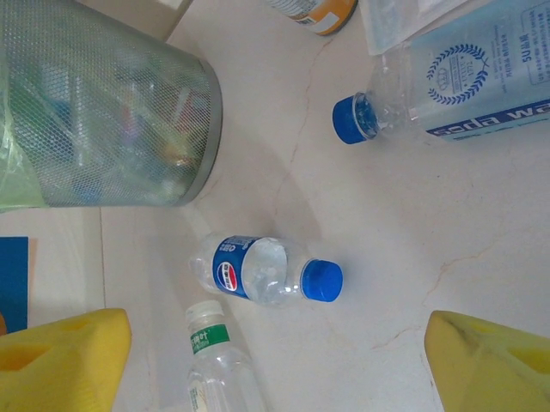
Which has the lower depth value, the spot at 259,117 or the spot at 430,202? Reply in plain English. Measured from the camera, the closer of the spot at 259,117 and the spot at 430,202 is the spot at 430,202.
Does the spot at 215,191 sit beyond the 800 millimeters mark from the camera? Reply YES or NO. NO.
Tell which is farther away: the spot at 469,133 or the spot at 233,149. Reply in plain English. Between the spot at 469,133 and the spot at 233,149, the object deeper in the scene is the spot at 233,149.
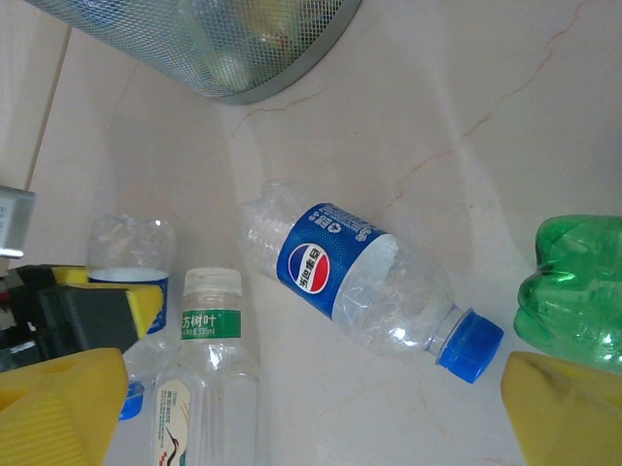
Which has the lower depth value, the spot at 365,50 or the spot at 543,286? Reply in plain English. Measured from the camera, the closer of the spot at 365,50 and the spot at 543,286 is the spot at 543,286.
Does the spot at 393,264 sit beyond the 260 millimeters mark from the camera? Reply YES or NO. NO.
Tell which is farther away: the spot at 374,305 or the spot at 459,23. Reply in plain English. Between the spot at 374,305 and the spot at 459,23, the object deeper in the scene is the spot at 459,23.
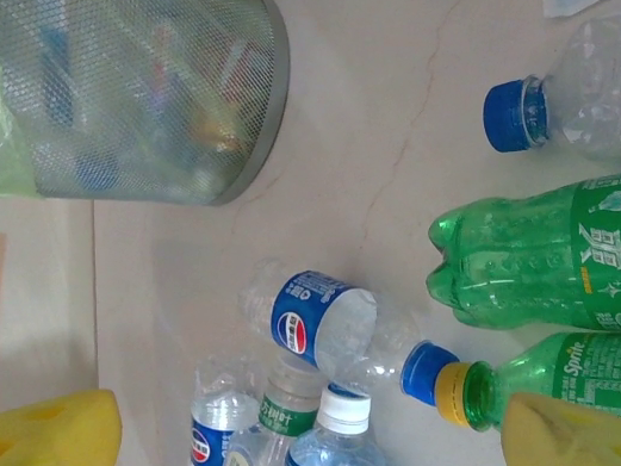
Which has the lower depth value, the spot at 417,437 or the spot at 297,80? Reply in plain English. Measured from the camera, the closer of the spot at 417,437 and the spot at 297,80 is the spot at 417,437.
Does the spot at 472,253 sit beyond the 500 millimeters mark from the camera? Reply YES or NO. NO.
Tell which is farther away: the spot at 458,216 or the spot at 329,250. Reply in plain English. Between the spot at 458,216 and the spot at 329,250, the object deeper in the scene is the spot at 329,250.
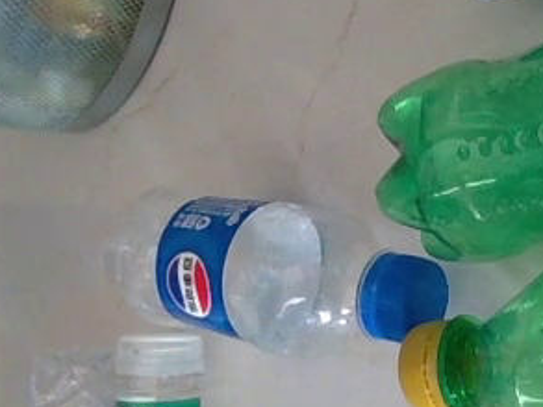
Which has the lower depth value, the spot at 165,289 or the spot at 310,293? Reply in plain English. Measured from the camera, the closer of the spot at 165,289 and the spot at 310,293 is the spot at 310,293.
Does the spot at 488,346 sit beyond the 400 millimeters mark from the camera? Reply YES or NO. NO.
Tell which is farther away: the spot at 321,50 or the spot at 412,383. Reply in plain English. Between the spot at 321,50 and the spot at 412,383, the object deeper in the scene is the spot at 321,50.
